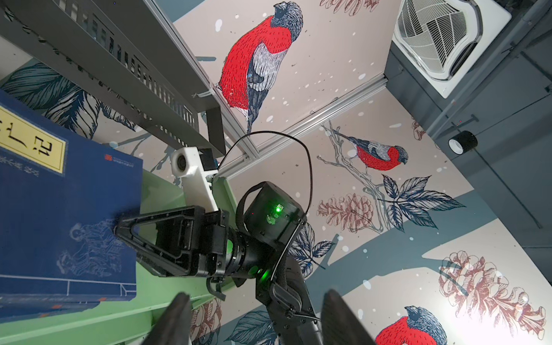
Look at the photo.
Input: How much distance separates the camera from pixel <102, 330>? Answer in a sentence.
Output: It's roughly 392 mm from the lens.
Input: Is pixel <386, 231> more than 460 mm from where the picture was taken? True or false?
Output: true
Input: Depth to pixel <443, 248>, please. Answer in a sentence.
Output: It's roughly 781 mm from the lens.
